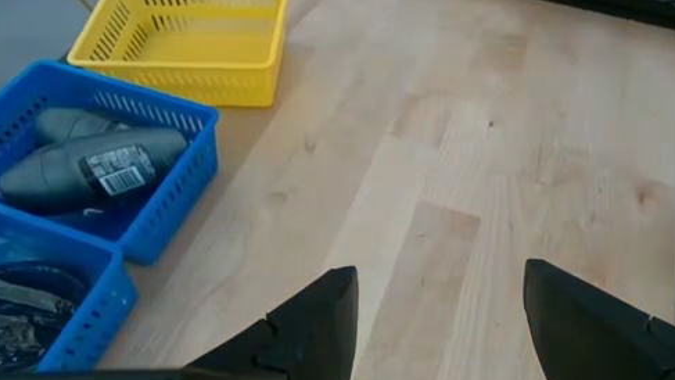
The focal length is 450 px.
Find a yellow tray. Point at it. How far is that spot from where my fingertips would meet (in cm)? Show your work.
Where the fingertips would meet: at (438, 275), depth ~ 11.0 cm
Yellow tray: at (182, 33), depth ~ 42.0 cm
Ahead = object depth - fingertip depth = 42.0 - 11.0 = 31.0 cm
Right of the fingertips ~ -21.3 cm
Down from the fingertips ~ -17.3 cm
Straight-line distance = sqrt(ahead**2 + right**2 + down**2) = sqrt(31.0**2 + (-21.3)**2 + (-17.3)**2) = 41.4 cm
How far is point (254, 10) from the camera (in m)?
0.41
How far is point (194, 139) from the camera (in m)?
0.32
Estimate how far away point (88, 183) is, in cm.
27.8
